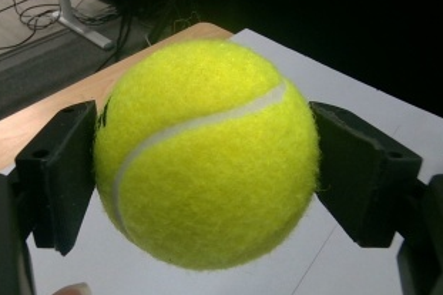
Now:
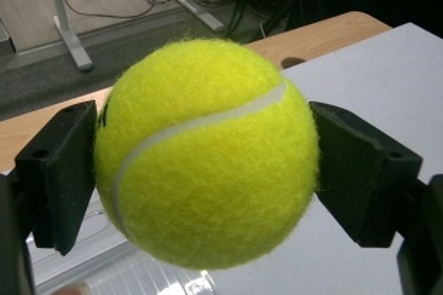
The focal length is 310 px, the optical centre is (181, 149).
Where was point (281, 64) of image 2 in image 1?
hidden
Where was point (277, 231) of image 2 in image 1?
on the gripper
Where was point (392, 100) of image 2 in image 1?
hidden
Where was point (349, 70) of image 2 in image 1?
hidden
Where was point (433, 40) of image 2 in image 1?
[267, 42]
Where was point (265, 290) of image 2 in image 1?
out of view
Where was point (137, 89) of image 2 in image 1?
moved
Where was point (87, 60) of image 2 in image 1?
out of view
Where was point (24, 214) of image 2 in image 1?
on the gripper
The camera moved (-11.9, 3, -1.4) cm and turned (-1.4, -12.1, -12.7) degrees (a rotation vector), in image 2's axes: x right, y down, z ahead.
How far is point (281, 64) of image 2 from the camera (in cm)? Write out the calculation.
Same point in image 1: hidden, so can't triangulate
Estimated depth: about 49.6 cm
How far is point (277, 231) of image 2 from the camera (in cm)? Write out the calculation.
Same point in image 1: it moves with the camera, so can't triangulate
Estimated depth: about 8.5 cm
